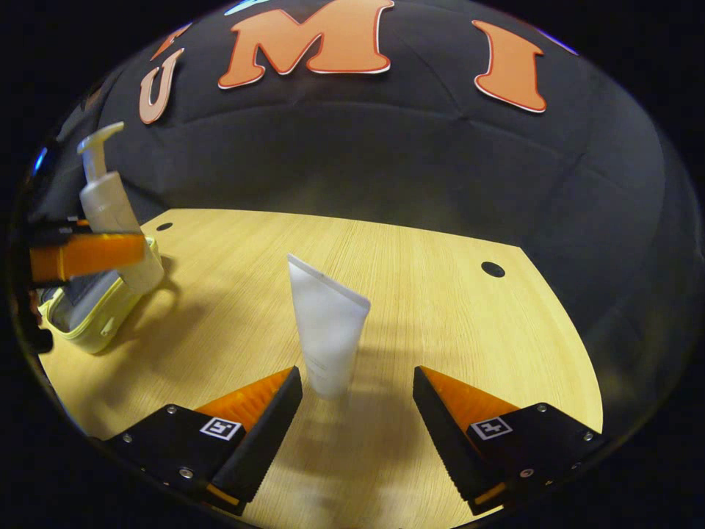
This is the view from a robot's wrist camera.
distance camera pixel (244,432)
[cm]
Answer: 6.6
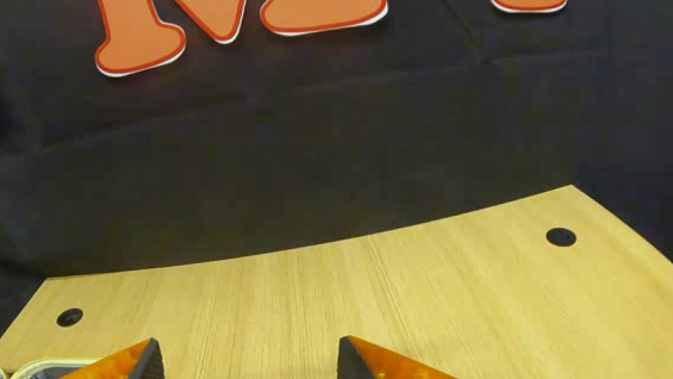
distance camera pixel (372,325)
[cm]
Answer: 53.5
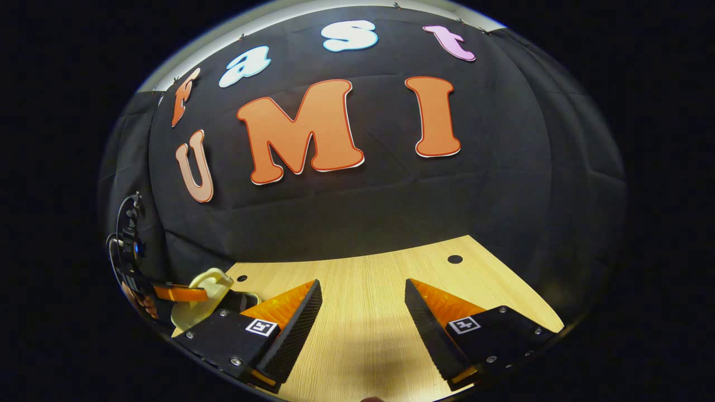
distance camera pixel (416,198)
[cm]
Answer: 56.5
